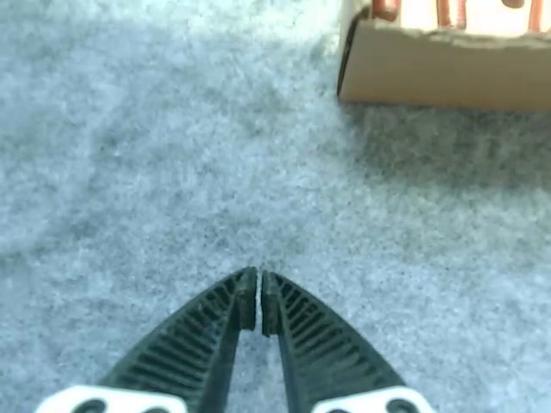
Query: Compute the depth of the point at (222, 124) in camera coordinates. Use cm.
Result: 14.6 centimetres
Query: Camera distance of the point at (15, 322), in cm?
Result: 13.8 centimetres
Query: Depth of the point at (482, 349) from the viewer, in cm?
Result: 13.3 centimetres
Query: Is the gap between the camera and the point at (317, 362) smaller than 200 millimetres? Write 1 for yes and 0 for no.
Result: 1
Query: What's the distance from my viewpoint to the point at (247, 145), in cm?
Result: 14.5 centimetres
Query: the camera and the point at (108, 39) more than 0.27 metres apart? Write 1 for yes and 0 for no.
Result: 0
